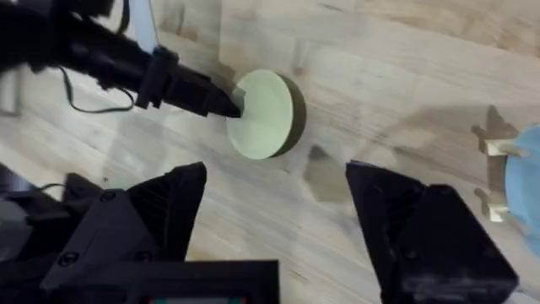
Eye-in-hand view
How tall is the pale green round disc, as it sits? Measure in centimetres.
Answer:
2.7 centimeters
